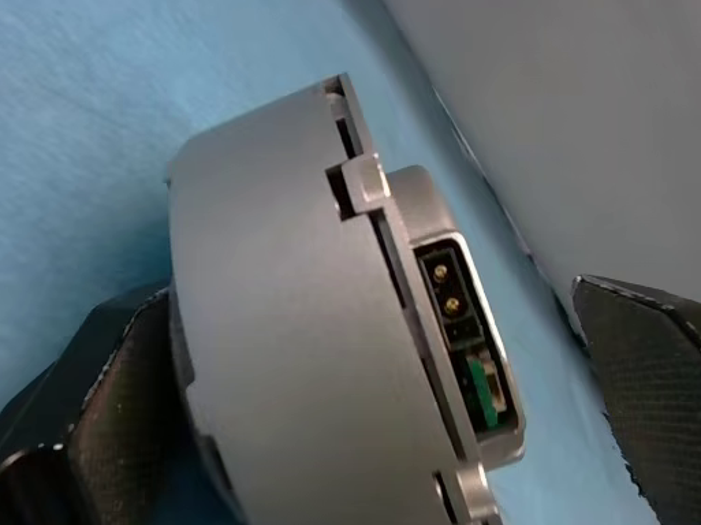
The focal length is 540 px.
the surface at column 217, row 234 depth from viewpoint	7.4 centimeters
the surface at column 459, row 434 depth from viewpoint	7.0 centimeters
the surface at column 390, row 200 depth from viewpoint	7.2 centimeters
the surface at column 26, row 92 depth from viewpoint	10.1 centimeters
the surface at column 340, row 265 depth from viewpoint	7.1 centimeters
